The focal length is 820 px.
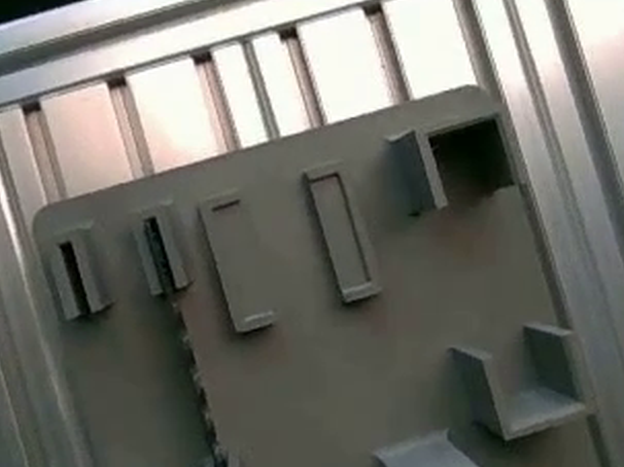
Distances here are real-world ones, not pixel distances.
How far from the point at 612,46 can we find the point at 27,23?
0.859 ft

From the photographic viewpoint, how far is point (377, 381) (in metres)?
0.360

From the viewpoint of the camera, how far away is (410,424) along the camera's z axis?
1.189ft

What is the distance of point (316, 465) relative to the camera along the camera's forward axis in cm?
35.7

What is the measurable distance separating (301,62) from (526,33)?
0.333ft

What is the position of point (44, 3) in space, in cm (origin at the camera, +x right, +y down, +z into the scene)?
(-39.4, -34.0, 115.9)

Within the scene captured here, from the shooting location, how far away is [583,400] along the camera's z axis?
33.2cm

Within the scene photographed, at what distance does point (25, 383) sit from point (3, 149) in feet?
0.341

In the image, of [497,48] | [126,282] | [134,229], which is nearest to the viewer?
[134,229]

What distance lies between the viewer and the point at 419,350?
36.3cm

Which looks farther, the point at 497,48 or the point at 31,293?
the point at 497,48

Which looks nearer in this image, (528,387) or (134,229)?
(134,229)

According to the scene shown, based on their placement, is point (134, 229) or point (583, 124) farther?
point (583, 124)

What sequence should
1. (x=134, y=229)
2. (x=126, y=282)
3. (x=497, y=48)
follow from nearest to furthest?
1. (x=134, y=229)
2. (x=126, y=282)
3. (x=497, y=48)

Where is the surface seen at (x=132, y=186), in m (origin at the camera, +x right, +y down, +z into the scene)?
(-0.078, -0.021, 0.347)

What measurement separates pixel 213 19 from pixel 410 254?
135 millimetres

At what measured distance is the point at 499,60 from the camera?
0.374 m

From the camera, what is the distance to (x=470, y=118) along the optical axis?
1.076 ft

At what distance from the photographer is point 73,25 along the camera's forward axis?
13.78 inches

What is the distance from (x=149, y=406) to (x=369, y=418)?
95 mm

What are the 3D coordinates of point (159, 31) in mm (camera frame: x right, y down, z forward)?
(-68, -90, 355)

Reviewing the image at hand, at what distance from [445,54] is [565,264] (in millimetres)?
107

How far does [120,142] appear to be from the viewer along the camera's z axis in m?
0.353
